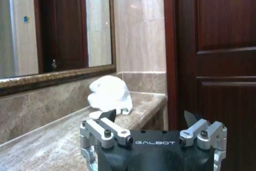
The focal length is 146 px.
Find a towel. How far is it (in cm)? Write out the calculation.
Pixel: (109, 93)
Opposite edges: (90, 89), (131, 99)
Size in the image = √((131 - 90)² + (99 - 89)²) = 42 px
Actual size ≈ 23.6 cm
Distance from the camera = focal length × actual size / size in the image = 146 × 23.6 / 42 = 82.0 cm
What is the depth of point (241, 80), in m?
0.919
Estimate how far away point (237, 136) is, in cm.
94.6
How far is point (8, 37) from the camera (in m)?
1.725
